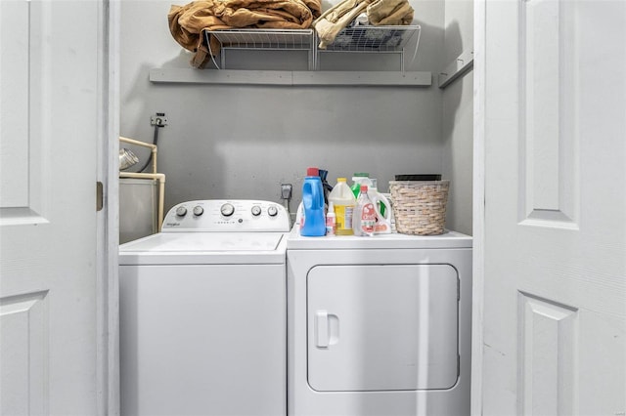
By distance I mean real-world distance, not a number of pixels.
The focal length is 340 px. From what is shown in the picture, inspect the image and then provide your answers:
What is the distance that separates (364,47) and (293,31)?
1.58 ft

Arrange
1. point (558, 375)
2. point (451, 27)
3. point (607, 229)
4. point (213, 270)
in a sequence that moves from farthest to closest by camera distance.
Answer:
point (451, 27), point (213, 270), point (558, 375), point (607, 229)

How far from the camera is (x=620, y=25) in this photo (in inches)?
26.2

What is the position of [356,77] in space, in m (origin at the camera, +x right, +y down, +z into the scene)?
(0.27, -0.80, 2.08)

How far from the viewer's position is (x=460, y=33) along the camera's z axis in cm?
189

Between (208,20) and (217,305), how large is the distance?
4.78 ft

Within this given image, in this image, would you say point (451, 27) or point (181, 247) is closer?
point (181, 247)

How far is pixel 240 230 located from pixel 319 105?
37.0 inches

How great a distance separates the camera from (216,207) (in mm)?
1871

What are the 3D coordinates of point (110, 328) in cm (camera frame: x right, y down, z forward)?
(-65, 39, 109)

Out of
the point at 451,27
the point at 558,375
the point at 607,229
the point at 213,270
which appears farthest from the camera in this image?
the point at 451,27

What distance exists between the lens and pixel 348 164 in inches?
84.6

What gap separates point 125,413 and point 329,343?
781 millimetres

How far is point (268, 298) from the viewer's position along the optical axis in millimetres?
1238

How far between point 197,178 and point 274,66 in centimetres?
86

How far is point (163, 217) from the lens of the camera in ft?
6.93

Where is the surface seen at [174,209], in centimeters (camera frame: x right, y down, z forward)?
(-76, 1, 186)

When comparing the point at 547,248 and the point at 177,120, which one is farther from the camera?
the point at 177,120

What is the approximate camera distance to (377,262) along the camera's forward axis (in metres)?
1.30

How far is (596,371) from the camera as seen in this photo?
0.73 m

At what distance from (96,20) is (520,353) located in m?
1.54

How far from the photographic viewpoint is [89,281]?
3.30 feet

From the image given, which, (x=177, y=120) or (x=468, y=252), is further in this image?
(x=177, y=120)
